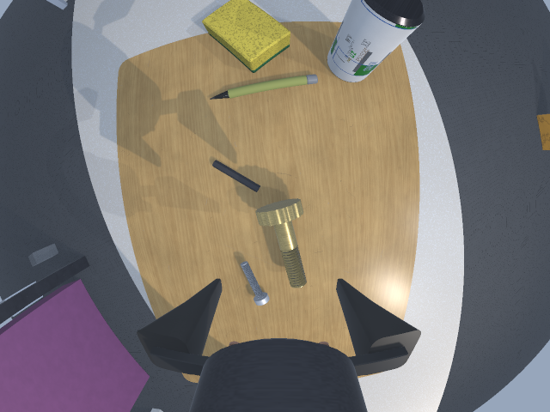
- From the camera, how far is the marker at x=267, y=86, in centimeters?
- The distance from the camera to the marker at x=267, y=86 is 21.8 cm.
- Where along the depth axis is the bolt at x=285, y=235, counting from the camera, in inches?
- The bolt at x=285, y=235 has a depth from the camera of 8.8 in.
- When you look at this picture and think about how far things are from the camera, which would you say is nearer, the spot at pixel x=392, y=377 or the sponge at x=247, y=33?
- In the depth comparison of the spot at pixel x=392, y=377 and the sponge at x=247, y=33, the closer one is the sponge at x=247, y=33.
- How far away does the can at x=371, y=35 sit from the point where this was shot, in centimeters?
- The can at x=371, y=35 is at a depth of 12.1 cm.
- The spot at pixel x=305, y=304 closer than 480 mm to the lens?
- yes
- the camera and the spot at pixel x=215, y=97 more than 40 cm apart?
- no
